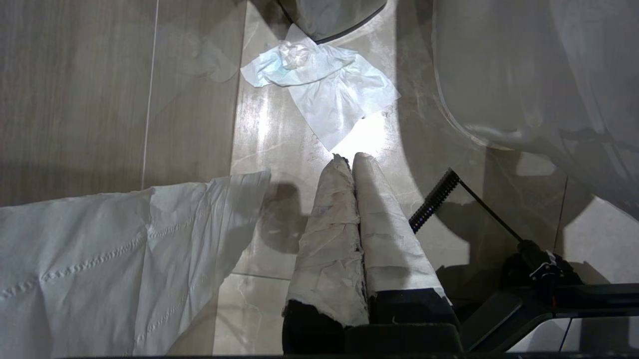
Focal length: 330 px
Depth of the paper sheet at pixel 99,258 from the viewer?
Approximately 118 mm.
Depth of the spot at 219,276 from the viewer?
Approximately 281 mm.
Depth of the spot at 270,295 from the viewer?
Approximately 625 mm.
